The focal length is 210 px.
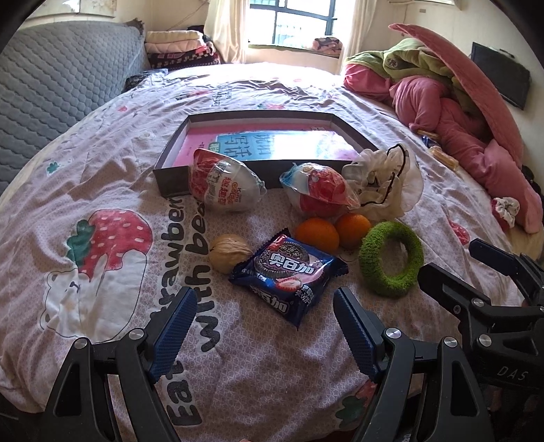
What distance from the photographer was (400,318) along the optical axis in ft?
0.46

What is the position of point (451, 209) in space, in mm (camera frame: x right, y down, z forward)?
(295, -23, 262)

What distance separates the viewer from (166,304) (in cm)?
13.7

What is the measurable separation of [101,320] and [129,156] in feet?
0.88

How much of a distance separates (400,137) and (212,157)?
484 mm

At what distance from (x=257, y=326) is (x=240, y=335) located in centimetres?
1.3

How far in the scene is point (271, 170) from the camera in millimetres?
233

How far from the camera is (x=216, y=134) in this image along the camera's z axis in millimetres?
359

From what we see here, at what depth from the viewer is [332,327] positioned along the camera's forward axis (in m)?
0.14

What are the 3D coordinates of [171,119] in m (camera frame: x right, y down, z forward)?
(-0.219, -0.227, 0.400)

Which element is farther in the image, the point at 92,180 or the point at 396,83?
the point at 396,83

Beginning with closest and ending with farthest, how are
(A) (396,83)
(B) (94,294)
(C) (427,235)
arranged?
1. (B) (94,294)
2. (C) (427,235)
3. (A) (396,83)

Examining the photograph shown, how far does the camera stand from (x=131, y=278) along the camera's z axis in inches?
5.71

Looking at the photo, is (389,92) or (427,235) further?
(389,92)

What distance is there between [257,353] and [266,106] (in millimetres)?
536

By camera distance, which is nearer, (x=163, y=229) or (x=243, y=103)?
(x=163, y=229)

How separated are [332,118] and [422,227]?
0.989 ft

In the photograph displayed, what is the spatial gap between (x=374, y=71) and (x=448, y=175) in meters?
0.79

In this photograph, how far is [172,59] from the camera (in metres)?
1.30

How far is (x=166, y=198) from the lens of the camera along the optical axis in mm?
228

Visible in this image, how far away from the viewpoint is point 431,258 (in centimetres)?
18.4

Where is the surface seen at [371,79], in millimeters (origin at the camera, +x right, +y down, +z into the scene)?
(474, -681, 781)

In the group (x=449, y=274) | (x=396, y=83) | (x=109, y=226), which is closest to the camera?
(x=449, y=274)
